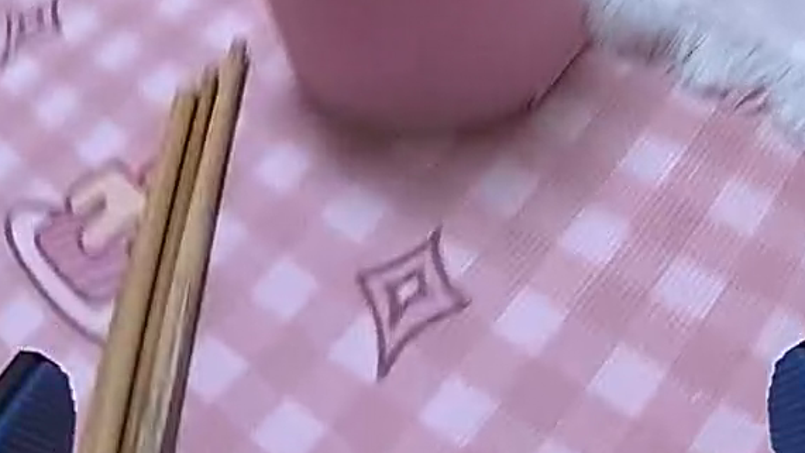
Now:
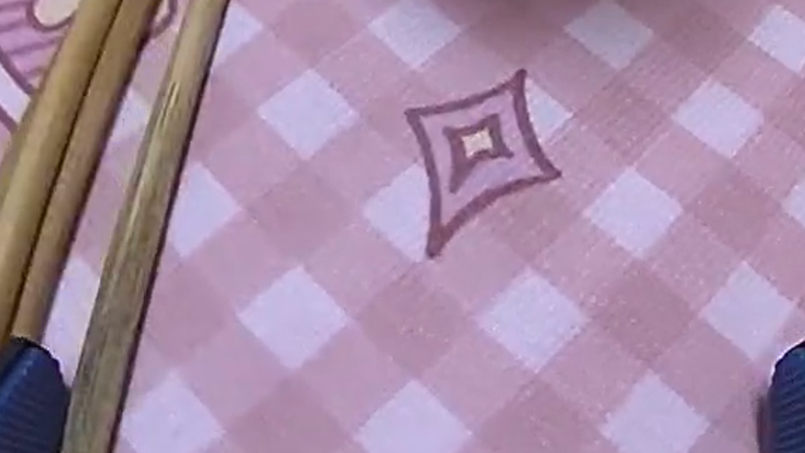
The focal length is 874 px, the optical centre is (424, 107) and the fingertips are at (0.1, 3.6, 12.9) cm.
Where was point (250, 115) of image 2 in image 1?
[246, 297]
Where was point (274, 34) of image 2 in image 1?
[256, 235]
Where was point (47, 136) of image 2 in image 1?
[127, 343]
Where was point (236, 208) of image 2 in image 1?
[242, 363]
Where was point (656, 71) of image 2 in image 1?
[544, 207]
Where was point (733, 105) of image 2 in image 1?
[608, 221]
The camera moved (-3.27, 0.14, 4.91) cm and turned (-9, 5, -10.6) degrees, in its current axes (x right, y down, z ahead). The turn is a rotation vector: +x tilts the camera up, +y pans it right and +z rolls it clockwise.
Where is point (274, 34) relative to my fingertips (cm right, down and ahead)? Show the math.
In image 1: (256, 235)
Lens distortion: small
Without the rotation = (256, 235) rotated by (9, -5, 10.6) degrees = (169, 58)
Shift in x = 169 - 274 = -105 px
Pixels from centre = 169 - 424 = -255 px
Depth = (focal length * move right - pixels from centre * move ahead) / shift = (874 * (-3.27) - (-255) * 4.91) / (-105) = (-2857.98 - (-1252.05)) / (-105) = -1605.93 / (-105) = 15.3 cm
Right of the camera = (x - centre x) * depth / focal length = (274 - 424) * 15.3 / 874 = -2.6 cm
Down from the camera = (y - centre y) * depth / focal length = (34 - 107) * 15.3 / 874 = -1.3 cm
From the fingertips = (right, down, depth) - fingertips = (-2.6, -1.3, 15.3) - (0.1, 3.6, 12.9) = (-2.7, -4.9, 2.4) cm
Is that point where the fingertips would close? no
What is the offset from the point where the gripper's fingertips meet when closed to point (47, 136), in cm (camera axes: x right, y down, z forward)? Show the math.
In image 1: (127, 343)
Lens distortion: too large to triangulate
Estimated depth ≈ 13.1 cm
Right of the camera ≈ -6.1 cm
Down from the camera ≈ 0.5 cm
From the fingertips = (right, down, depth) - fingertips = (-6.1, 0.5, 13.1) - (0.1, 3.6, 12.9) = (-6.2, -3.1, 0.2) cm
Is that point where the fingertips would close? no
